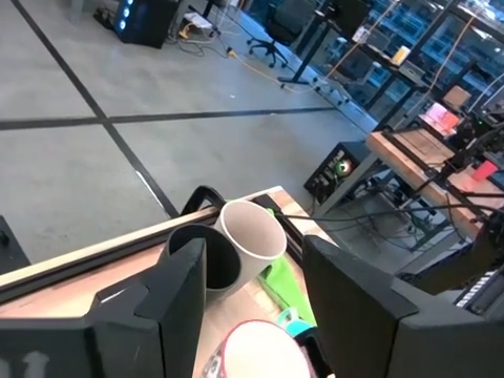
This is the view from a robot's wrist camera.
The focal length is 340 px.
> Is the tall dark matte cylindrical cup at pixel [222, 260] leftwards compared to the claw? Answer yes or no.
Yes.
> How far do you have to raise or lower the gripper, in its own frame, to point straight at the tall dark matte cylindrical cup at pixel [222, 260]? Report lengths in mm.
Go 130 millimeters down.
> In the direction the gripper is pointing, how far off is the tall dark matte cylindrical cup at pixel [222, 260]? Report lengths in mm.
207 millimeters in the pointing direction.
